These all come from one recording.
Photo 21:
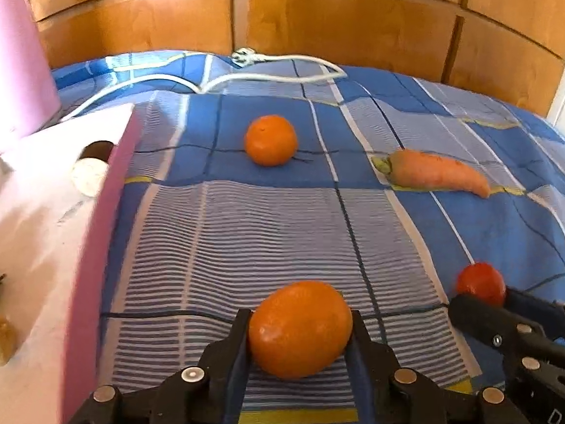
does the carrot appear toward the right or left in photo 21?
right

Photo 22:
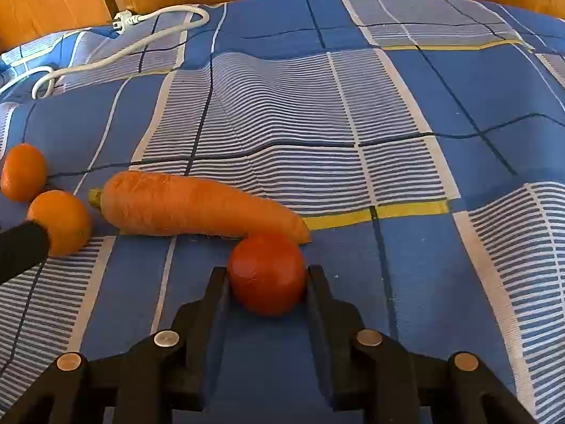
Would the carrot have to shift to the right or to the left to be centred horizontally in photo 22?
right

